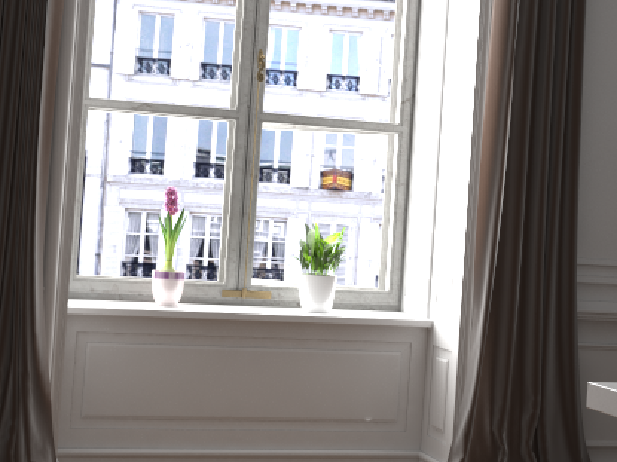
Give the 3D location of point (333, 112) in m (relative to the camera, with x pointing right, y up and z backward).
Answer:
(0.17, 0.77, -8.51)

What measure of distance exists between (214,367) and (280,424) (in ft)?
1.16

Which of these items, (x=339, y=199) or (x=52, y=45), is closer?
(x=52, y=45)

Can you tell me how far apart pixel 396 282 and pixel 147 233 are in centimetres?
298

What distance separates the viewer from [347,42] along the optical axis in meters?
8.51

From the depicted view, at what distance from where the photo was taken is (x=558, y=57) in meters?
5.01

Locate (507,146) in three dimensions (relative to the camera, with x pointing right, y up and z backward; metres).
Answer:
(0.75, 0.32, -4.93)

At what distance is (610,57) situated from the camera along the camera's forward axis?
5.20 meters

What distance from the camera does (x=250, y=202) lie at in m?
5.51

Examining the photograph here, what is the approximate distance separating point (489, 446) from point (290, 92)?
4.00 metres

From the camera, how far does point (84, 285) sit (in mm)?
5362

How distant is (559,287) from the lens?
506 cm

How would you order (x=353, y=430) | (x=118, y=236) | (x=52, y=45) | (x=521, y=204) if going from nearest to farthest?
(x=52, y=45), (x=521, y=204), (x=353, y=430), (x=118, y=236)

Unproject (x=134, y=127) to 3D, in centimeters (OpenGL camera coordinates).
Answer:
(-108, 65, -827)

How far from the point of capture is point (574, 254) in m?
5.02

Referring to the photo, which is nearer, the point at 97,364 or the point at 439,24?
the point at 97,364

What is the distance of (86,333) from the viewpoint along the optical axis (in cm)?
507

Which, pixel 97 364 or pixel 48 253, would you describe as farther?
pixel 97 364

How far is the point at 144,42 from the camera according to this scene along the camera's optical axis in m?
8.27

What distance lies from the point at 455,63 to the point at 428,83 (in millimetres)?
280

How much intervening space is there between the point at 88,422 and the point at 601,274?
82.0 inches

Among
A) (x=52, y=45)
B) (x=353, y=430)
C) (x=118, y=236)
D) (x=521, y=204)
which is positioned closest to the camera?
(x=52, y=45)

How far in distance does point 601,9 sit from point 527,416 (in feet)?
5.39
